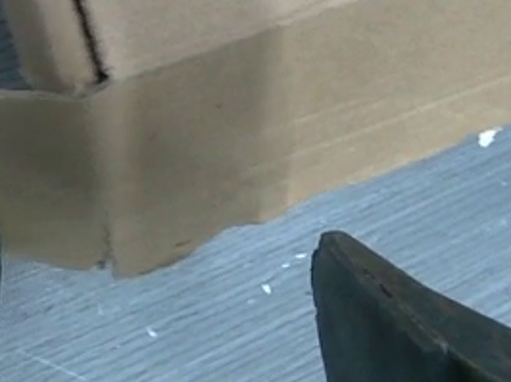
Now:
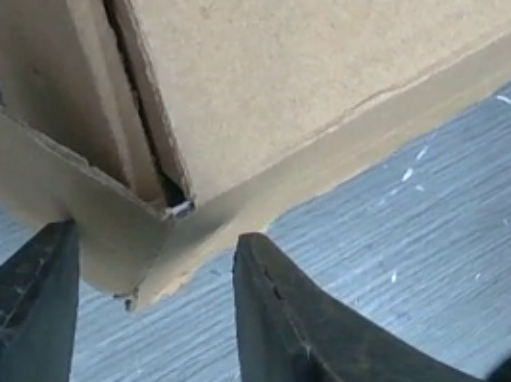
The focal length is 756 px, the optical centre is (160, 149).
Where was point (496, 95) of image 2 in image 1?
out of view
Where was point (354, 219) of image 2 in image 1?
[470, 241]
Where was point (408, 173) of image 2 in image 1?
out of view
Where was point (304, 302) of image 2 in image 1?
on the gripper
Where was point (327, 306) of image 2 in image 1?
on the gripper
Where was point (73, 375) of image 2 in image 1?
out of view
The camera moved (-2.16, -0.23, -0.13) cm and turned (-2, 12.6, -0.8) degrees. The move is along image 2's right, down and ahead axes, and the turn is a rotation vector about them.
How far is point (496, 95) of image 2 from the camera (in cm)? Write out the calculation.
Same point in image 1: out of view, so can't triangulate
Depth ≈ 26.9 cm
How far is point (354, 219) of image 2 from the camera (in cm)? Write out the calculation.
Same point in image 1: (470, 241)
Lens distortion: small
Without the rotation = (470, 241) rotated by (2, -12.6, 0.8) degrees = (287, 212)
Parallax in x = 287 - 354 = -67 px
Pixels from centre = 287 - 160 = 127 px
Depth = (focal length × move right - pixels from centre × move ahead) / parallax = (756 × (-2.16) - 127 × (-0.13)) / (-67) = (-1632.96 - (-16.51)) / (-67) = -1616.45 / (-67) = 24.1 cm
